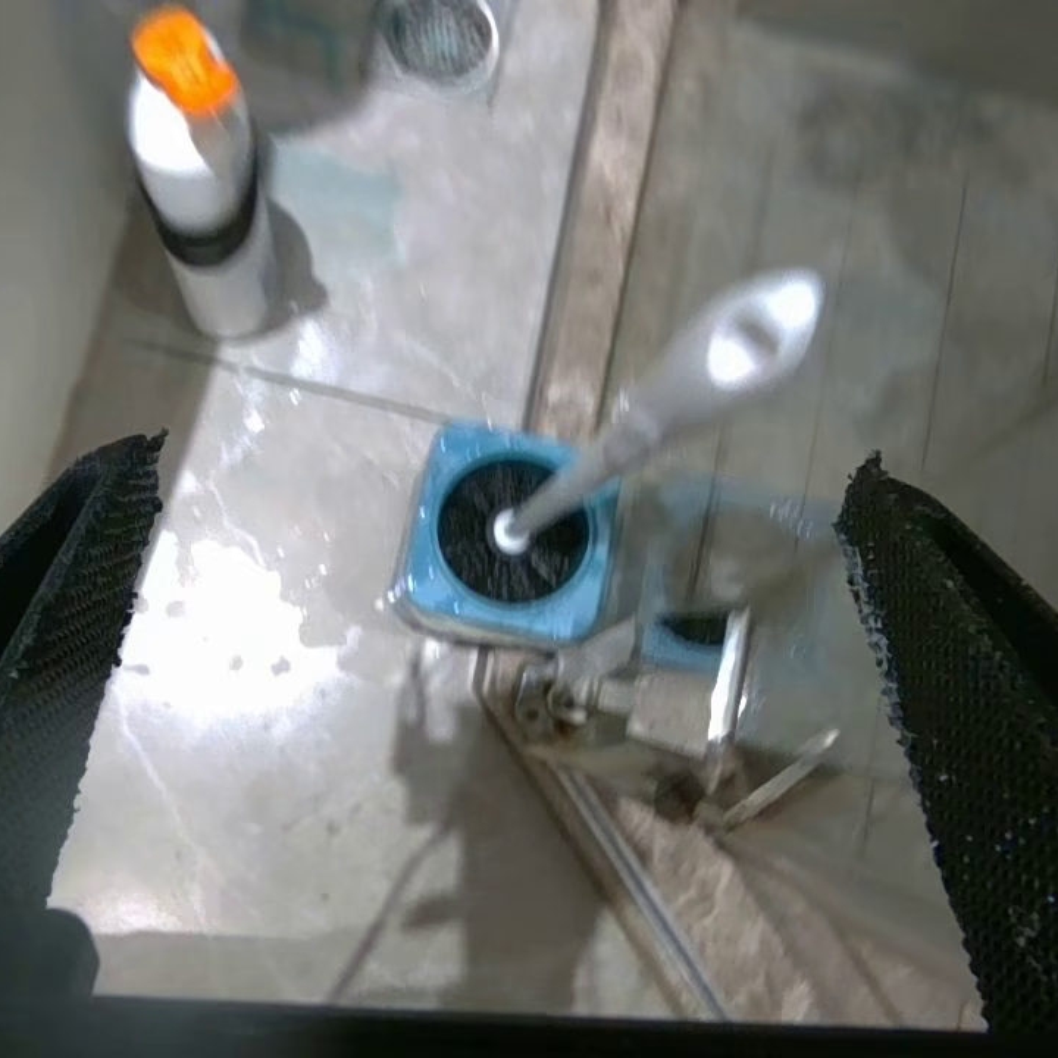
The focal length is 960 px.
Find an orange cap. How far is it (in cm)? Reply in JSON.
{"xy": [180, 60], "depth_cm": 40.2}
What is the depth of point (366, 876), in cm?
63.5
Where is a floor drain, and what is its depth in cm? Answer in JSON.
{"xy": [447, 49], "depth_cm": 70.8}
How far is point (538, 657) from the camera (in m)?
0.605
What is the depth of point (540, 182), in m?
0.706
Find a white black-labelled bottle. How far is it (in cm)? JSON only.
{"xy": [193, 137], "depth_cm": 43.0}
